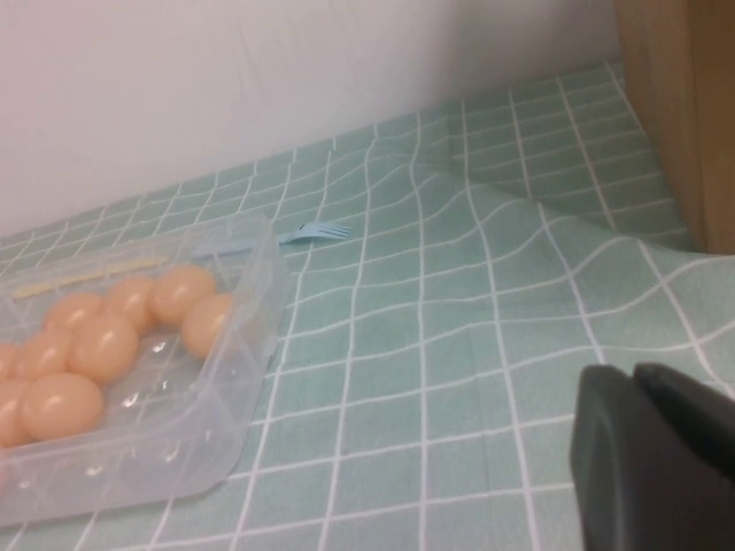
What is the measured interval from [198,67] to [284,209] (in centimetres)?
21.0

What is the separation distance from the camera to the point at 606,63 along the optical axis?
27.69 inches

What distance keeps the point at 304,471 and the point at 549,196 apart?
0.286 m

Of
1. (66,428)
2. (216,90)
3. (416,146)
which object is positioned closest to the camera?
(66,428)

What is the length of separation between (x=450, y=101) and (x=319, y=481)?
1.678 ft

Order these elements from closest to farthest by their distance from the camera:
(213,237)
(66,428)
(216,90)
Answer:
(66,428) → (213,237) → (216,90)

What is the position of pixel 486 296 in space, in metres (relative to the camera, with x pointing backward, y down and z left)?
(-0.439, 0.009, -0.081)

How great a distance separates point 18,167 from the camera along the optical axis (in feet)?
2.769

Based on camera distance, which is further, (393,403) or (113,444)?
(393,403)

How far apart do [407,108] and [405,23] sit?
89 millimetres

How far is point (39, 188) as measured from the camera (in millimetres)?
860

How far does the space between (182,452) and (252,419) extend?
62 mm

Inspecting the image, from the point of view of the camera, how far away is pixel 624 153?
542 mm

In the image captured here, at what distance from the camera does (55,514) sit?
395 millimetres

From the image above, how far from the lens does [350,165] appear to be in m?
0.701

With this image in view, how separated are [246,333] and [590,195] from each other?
0.884ft

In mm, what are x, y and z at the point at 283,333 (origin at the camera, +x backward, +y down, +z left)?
(-483, 35, 52)

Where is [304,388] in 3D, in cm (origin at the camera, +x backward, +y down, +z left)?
(-42.5, 6.5, 3.3)

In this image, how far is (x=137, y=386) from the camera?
487 millimetres

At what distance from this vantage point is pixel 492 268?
18.23 inches

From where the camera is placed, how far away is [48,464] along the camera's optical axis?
36.3cm

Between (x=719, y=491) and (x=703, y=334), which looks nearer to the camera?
(x=719, y=491)

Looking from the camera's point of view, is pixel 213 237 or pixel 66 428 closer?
pixel 66 428
